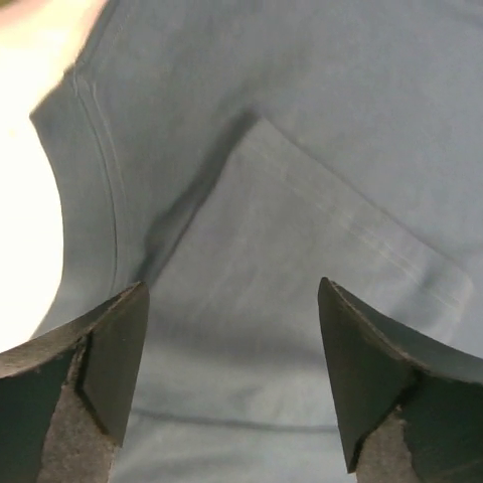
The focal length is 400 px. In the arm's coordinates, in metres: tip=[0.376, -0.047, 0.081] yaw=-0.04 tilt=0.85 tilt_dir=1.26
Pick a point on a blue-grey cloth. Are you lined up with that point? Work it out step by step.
Blue-grey cloth: at (247, 150)
Where the gripper would land, going straight down: (196, 268)
Error right in the picture ≈ 0.027 m
Error up in the picture ≈ 0.064 m
Picture right, in the arm's axes = (cos(yaw), sin(yaw)) = (cos(-0.04), sin(-0.04)) = (0.999, -0.040)
Picture up, in the arm's axes = (-sin(yaw), cos(yaw)) = (0.040, 0.999)
Move = error right × picture right + error up × picture up = 0.027 × (0.999, -0.040) + 0.064 × (0.040, 0.999) = (0.030, 0.063) m
Goal = tip + move = (0.376, -0.047) + (0.030, 0.063) = (0.406, 0.016) m
Length of the move = √(0.030² + 0.063²) = 0.070 m
Lined up (within 0.02 m)? 0.070 ≥ 0.02, so no
